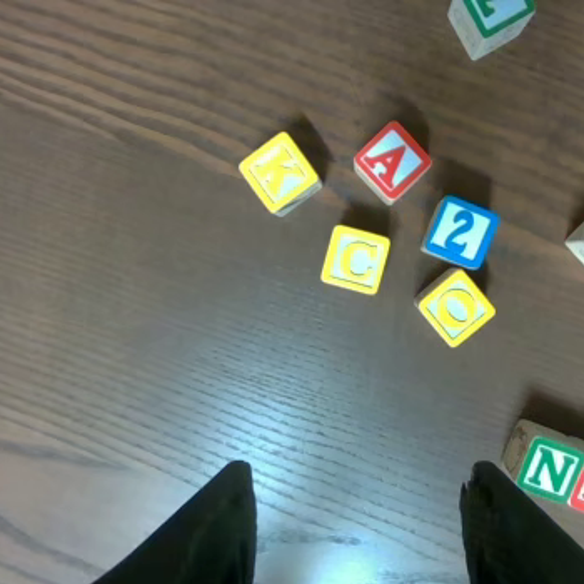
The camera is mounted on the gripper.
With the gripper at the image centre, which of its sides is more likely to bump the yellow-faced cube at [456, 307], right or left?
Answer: right
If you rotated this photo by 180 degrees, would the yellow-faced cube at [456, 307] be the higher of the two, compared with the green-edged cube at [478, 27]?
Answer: yes
